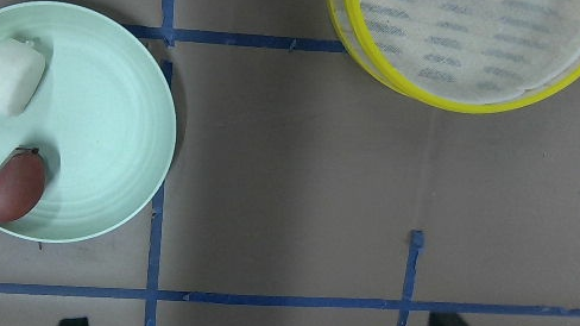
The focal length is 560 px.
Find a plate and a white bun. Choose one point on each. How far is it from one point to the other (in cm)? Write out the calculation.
Plate: pixel (108, 132), depth: about 47.5 cm
White bun: pixel (10, 75), depth: about 43.4 cm
Offset across the image: about 8.2 cm
Depth offset = 47.5 - 43.4 = 4.1 cm
Straight-line distance = sqrt(offset across the image^2 + depth offset^2) = sqrt(8.2^2 + 4.1^2) = 9.2 cm
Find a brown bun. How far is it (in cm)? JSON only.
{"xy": [12, 186], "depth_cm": 43.9}
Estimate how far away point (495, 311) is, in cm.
56.1
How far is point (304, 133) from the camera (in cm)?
49.4
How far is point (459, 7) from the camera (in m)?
0.429
